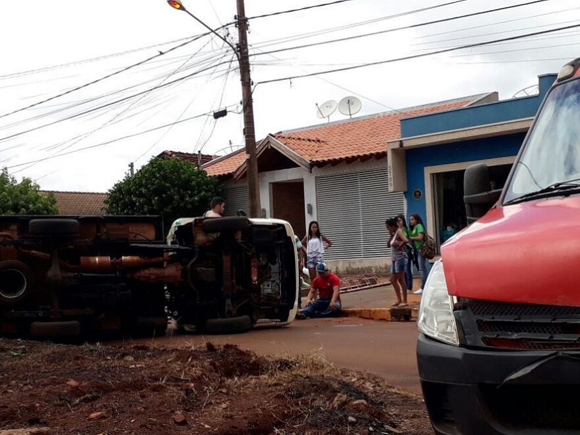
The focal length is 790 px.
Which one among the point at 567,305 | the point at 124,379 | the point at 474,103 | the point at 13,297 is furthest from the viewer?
the point at 474,103

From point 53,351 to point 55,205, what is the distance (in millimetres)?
27185

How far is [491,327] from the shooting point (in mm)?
3146

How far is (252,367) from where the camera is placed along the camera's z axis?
20.6ft

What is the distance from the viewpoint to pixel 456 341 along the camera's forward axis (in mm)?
3252

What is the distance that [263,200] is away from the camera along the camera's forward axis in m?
25.1

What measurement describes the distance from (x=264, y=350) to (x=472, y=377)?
607cm

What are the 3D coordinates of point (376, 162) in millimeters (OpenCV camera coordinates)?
(2330, -1476, 21327)

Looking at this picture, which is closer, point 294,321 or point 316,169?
point 294,321

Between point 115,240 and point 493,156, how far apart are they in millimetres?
10178

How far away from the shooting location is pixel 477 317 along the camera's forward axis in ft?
10.4

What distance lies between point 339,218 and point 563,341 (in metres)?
19.4

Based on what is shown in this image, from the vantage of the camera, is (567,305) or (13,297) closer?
(567,305)

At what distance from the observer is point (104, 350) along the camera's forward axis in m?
7.73

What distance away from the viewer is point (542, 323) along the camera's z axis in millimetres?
3030

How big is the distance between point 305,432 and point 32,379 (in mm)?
2515

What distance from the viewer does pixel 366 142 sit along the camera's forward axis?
22.4 meters

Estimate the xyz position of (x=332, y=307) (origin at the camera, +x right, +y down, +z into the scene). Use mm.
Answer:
(737, 1542, 13591)

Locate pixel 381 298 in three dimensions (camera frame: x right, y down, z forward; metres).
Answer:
(1.77, 1.57, 15.39)

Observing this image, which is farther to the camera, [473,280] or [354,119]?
[354,119]

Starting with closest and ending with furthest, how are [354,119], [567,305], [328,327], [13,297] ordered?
[567,305]
[13,297]
[328,327]
[354,119]

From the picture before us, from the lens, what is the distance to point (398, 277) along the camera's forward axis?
13.3m

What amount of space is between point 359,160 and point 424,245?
7.75 meters
